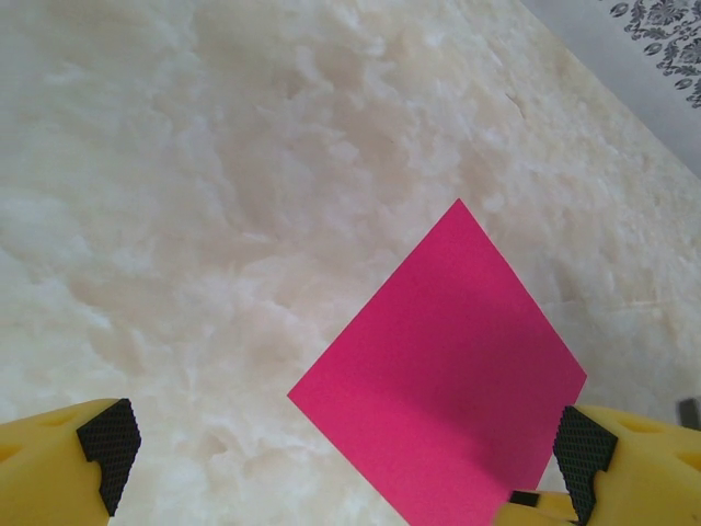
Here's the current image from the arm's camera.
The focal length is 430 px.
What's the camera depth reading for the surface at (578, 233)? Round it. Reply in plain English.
Approximately 15 inches.

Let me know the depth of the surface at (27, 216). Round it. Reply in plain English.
7 inches.

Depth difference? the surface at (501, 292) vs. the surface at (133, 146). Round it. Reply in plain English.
It's 4 inches deeper.

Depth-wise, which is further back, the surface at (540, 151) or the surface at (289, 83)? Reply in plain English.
That's the surface at (540, 151).

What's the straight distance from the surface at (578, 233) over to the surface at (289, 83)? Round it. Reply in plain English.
Around 11 inches, point to point.

